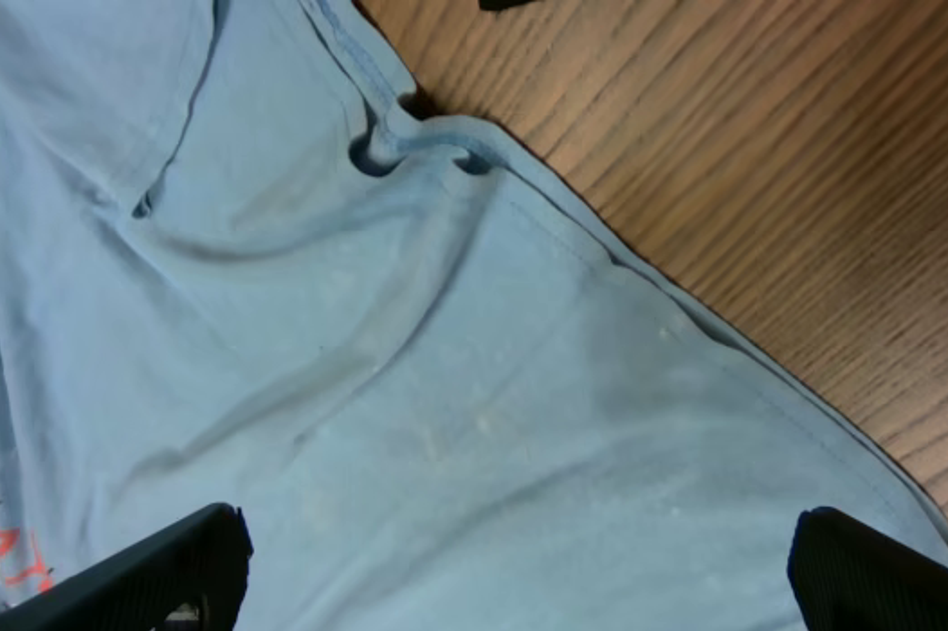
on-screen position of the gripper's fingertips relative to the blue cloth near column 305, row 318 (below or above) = below
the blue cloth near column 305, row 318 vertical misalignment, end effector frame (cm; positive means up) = -4
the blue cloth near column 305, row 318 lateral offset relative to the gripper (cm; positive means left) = 10
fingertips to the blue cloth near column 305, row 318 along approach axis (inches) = 7
